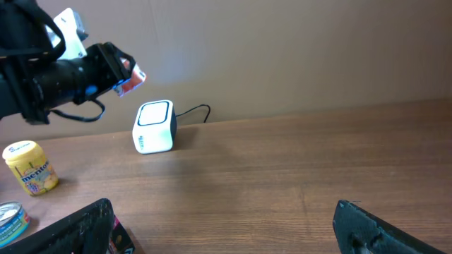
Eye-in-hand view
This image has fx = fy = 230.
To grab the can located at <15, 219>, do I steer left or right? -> left
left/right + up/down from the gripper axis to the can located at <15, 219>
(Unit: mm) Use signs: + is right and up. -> (-326, -207)
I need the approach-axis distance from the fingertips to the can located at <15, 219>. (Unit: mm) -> 188
